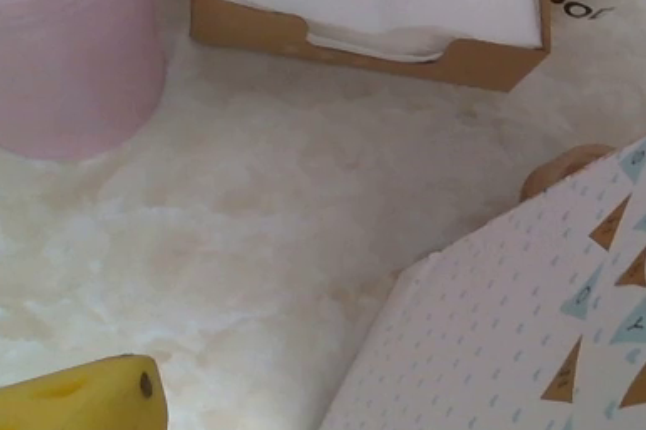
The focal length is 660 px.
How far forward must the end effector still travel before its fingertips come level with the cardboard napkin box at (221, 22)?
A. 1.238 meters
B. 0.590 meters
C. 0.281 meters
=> C
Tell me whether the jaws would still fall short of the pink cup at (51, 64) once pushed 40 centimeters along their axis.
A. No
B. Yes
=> A
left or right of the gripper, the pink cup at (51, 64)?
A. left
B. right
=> A
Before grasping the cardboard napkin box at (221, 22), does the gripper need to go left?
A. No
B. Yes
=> B
